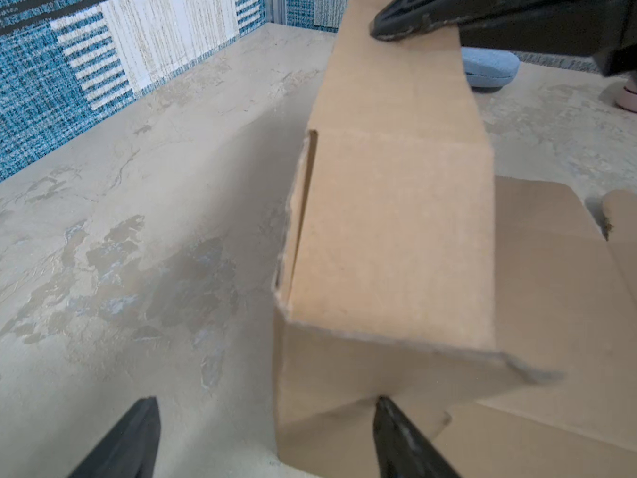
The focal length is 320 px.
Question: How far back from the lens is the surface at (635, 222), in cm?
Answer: 29.6

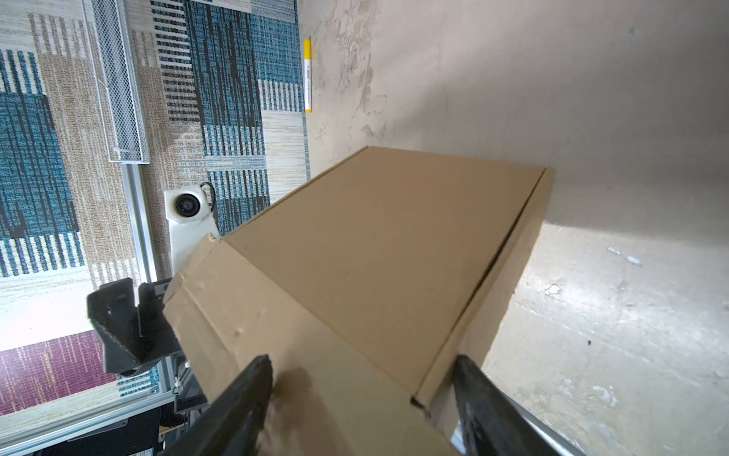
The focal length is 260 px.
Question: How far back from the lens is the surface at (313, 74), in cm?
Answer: 57.0

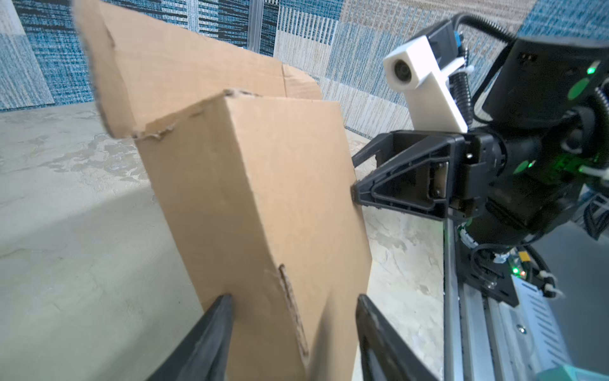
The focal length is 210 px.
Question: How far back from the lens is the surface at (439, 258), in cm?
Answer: 32.1

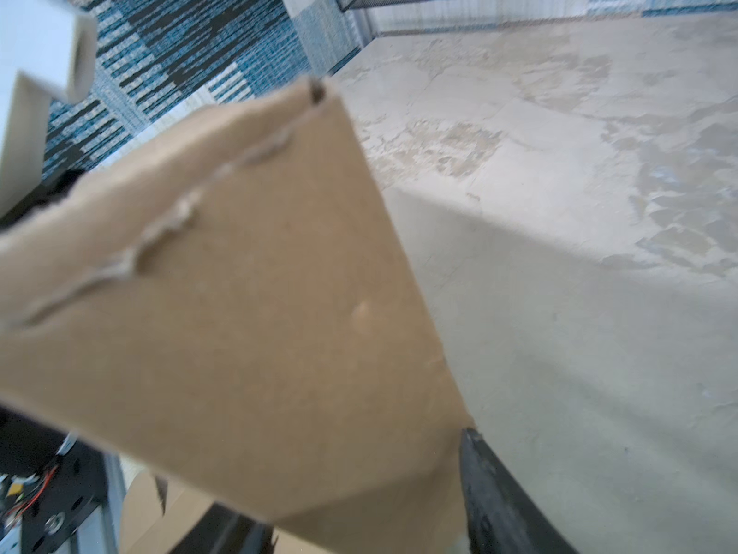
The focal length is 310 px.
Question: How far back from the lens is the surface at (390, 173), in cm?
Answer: 37.5

